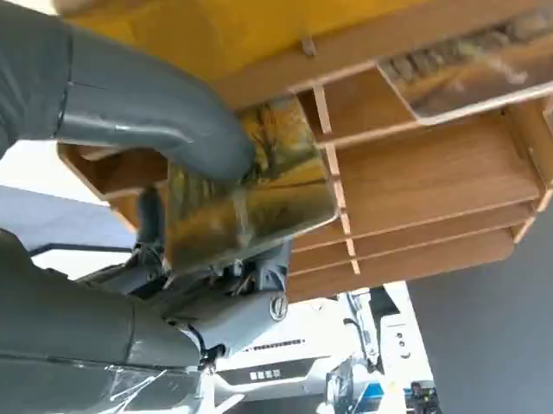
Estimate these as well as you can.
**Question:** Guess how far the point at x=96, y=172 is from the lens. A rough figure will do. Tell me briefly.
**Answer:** About 16 cm.

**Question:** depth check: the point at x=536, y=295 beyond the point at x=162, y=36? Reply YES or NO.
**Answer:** YES

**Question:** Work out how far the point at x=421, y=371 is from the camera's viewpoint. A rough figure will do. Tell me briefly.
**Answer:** Around 196 cm.

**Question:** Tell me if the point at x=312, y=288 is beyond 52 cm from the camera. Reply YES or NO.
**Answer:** NO

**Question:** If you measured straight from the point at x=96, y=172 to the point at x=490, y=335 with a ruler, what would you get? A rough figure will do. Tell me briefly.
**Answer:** They're about 29 cm apart.

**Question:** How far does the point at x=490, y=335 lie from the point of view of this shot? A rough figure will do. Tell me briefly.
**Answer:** 28 cm from the camera.

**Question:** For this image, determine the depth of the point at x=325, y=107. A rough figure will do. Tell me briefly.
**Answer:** That's 14 cm.

